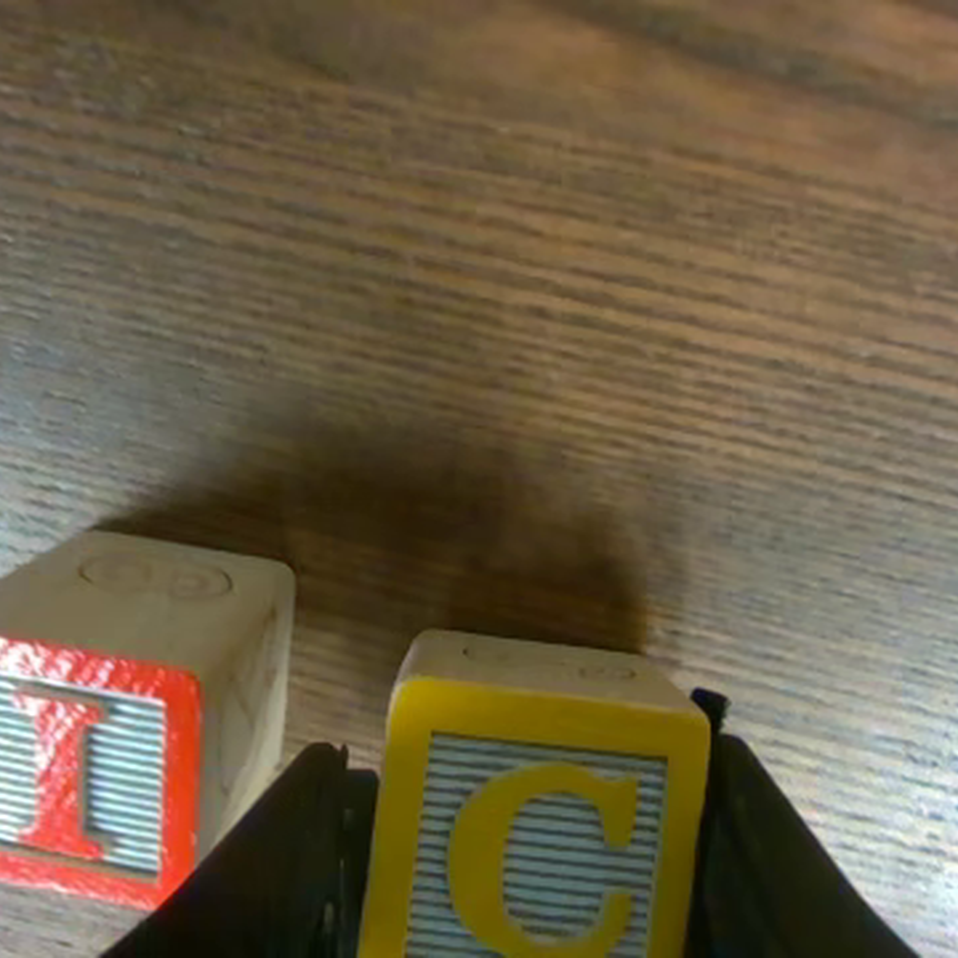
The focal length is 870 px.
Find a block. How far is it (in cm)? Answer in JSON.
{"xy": [107, 661], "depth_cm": 8.4}
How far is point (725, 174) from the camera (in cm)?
9.4
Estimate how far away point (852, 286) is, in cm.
9.6
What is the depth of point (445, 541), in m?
0.109
